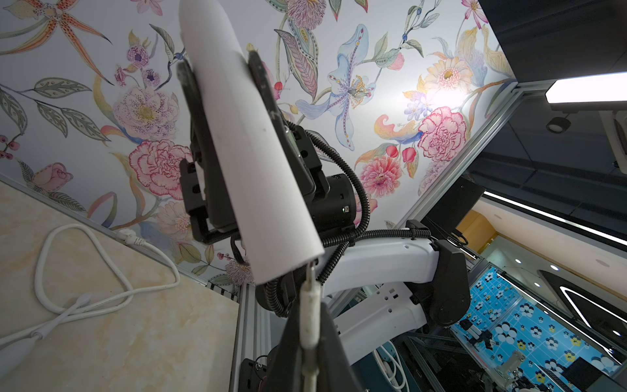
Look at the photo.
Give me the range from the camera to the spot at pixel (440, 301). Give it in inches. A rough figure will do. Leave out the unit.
12
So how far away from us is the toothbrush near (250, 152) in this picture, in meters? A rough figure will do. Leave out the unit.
0.08
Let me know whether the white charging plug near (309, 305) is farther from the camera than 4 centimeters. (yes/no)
yes
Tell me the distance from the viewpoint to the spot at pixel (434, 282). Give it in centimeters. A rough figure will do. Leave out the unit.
30
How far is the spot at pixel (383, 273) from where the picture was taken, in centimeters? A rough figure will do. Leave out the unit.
27
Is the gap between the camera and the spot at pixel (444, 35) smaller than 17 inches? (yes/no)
no
